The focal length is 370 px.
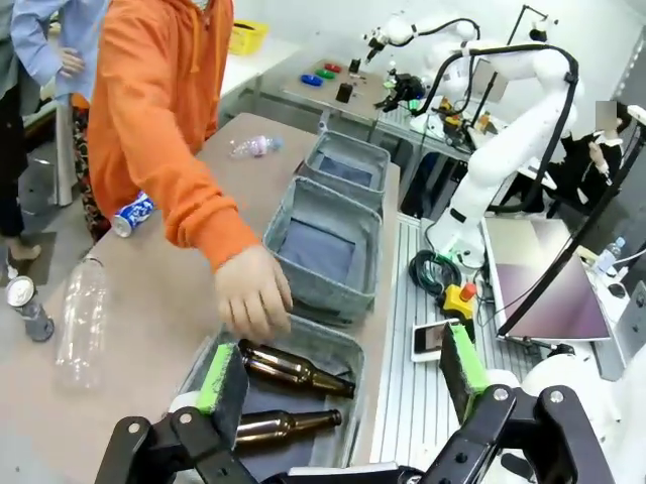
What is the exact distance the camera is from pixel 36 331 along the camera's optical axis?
17.20 inches

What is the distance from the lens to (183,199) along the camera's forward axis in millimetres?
474

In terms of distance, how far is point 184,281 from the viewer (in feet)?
2.096

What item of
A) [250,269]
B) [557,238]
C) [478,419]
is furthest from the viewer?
[557,238]

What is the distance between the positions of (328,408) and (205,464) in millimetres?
497

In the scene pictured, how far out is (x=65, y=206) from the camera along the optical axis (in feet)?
5.908

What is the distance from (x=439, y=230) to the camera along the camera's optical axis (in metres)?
1.116

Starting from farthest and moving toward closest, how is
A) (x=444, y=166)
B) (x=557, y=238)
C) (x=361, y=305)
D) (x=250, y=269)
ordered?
(x=444, y=166) → (x=557, y=238) → (x=361, y=305) → (x=250, y=269)

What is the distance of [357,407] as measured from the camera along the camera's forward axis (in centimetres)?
48.1

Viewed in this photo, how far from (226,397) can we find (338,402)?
1.559 feet

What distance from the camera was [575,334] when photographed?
0.825 metres

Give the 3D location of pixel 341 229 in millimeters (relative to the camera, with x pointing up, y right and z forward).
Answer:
(43, 41, 846)

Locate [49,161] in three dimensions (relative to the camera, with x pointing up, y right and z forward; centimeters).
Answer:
(60.4, -192.4, 200.6)

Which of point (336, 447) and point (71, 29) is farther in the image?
point (71, 29)

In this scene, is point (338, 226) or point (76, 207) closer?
point (338, 226)

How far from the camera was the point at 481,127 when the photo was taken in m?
2.239

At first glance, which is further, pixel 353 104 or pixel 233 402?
pixel 353 104

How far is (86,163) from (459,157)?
1910 millimetres

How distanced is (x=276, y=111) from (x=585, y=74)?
3187 millimetres

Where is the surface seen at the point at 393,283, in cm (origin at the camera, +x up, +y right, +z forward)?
(-10.0, 19.1, 99.4)

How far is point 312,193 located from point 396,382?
46.3 centimetres

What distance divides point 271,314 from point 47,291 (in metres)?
1.578

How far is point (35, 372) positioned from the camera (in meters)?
0.414
